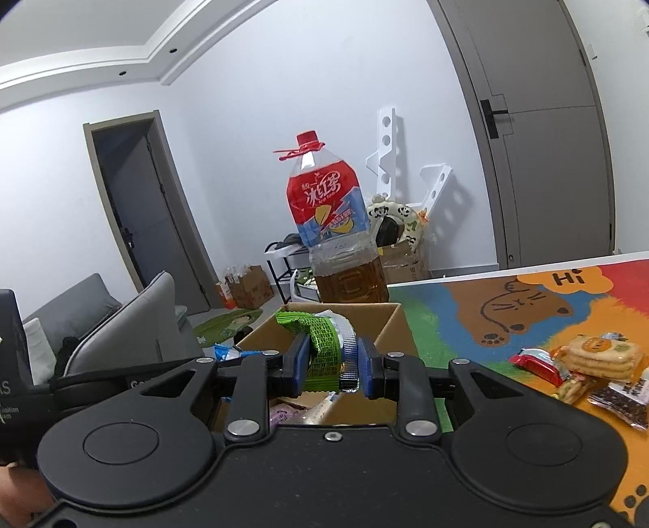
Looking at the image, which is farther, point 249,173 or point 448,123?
point 249,173

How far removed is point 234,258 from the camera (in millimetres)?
2722

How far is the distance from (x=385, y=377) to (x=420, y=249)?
5.396ft

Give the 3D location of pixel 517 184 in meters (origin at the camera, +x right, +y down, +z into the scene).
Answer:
(1.069, -0.485, 1.479)

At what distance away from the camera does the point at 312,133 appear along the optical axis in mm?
411

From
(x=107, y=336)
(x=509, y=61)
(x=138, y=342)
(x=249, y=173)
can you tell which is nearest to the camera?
(x=107, y=336)

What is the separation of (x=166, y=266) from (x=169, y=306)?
2.554m

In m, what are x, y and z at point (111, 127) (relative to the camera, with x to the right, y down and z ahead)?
(-1.844, -1.171, 1.824)

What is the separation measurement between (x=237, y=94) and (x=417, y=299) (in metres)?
2.229

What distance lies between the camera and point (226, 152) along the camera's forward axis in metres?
2.251

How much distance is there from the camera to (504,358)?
0.934 ft

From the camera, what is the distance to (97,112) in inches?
65.47

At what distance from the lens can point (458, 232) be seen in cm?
177.0

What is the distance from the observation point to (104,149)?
2.111 meters

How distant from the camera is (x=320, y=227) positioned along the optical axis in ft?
1.381

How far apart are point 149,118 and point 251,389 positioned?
2947 millimetres

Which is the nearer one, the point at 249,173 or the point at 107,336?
the point at 107,336

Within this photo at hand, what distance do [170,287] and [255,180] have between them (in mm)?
1853

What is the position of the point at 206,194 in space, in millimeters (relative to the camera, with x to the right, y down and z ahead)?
(-1151, -664, 2537)

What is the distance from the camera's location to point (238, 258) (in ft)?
8.843

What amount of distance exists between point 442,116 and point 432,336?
5.163 feet

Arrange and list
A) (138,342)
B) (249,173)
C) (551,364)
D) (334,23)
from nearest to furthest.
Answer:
(551,364) < (138,342) < (334,23) < (249,173)

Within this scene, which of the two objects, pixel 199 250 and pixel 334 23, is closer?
pixel 334 23
